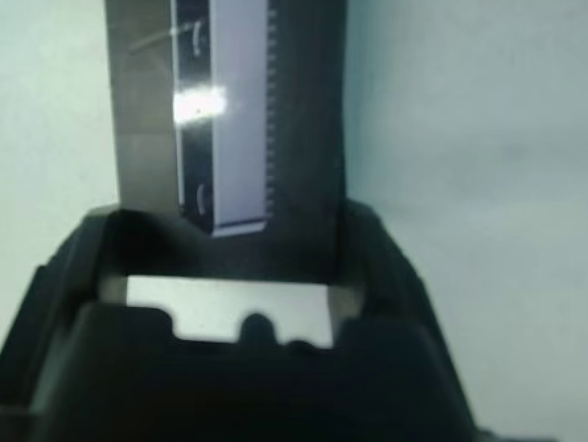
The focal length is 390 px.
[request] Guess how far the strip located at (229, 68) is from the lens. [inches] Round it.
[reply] about 4 in
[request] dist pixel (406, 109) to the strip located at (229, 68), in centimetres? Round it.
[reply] about 6 cm
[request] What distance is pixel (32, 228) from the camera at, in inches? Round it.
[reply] about 6 in
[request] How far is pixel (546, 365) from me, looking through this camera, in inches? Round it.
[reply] about 6 in
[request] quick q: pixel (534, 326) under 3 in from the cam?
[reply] no
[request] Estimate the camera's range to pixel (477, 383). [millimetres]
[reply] about 159 mm
